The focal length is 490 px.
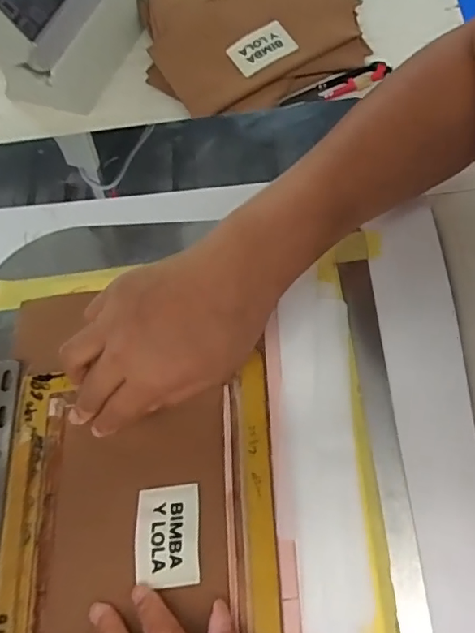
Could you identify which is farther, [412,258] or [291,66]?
[291,66]

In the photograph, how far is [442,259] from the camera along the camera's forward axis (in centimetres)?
35.9

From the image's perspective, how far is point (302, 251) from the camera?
288 millimetres

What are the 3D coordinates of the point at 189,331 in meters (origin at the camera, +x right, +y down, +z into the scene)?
(-0.024, 0.009, 0.284)

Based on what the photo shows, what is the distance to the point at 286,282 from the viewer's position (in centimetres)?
28.9

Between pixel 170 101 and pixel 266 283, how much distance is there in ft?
0.943

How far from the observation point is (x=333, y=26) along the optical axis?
1.517 ft

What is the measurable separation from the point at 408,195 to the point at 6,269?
0.317 meters

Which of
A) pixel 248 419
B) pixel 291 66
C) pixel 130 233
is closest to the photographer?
pixel 248 419

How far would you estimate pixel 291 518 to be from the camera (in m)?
0.304

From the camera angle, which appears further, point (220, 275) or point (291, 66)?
point (291, 66)

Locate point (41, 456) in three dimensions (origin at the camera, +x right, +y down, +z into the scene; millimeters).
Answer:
(-125, 94, 354)

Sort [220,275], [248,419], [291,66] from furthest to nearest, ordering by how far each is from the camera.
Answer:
[291,66] > [248,419] > [220,275]

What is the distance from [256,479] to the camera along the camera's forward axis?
31.0 centimetres

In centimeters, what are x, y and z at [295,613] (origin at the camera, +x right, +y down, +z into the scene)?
(3.5, 17.5, 27.8)

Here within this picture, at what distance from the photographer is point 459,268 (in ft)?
1.173

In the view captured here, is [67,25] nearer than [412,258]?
No

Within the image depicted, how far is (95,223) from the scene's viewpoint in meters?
0.426

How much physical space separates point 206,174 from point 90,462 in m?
0.280

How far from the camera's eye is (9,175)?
1.541 ft

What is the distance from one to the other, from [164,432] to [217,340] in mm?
89

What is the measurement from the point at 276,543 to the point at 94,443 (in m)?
0.138

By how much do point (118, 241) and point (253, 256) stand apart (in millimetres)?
166
